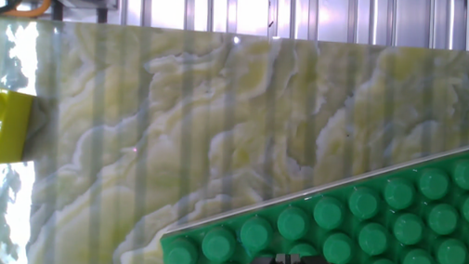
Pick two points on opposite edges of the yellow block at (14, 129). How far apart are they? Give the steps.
Real size ≈ 6.2 cm
Edges: (14, 92), (14, 161)
Size in pixels = 161 − 92 = 69 px
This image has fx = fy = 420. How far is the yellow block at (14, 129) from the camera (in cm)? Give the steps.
Distance from the camera = focal length × real size / size in pixels = 420 × 6.2 / 69 = 37.7 cm
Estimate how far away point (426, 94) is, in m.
0.427
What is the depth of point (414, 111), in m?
0.426
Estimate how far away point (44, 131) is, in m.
0.387
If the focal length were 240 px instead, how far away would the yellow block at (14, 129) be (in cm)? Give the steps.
Distance from the camera = focal length × real size / size in pixels = 240 × 6.2 / 69 = 21.6 cm
